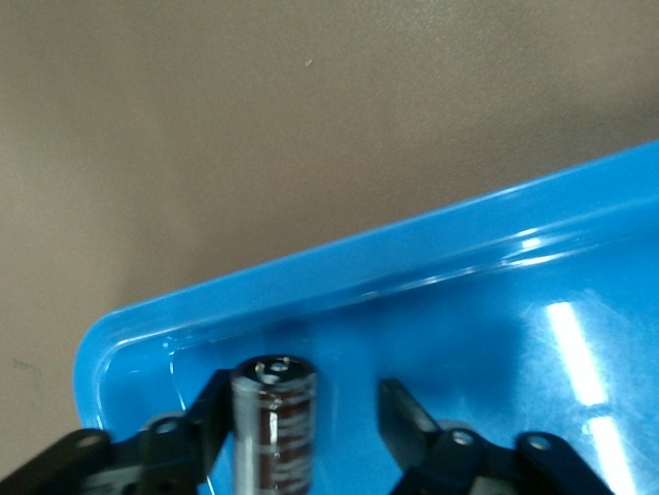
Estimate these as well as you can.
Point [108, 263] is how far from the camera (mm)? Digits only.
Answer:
182
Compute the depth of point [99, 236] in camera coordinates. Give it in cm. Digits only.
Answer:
18.1
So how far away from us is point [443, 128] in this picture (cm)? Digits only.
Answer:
13.2
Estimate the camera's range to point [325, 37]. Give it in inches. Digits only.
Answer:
5.5
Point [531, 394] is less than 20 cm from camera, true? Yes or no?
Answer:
yes
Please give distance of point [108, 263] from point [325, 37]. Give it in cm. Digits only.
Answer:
13.5
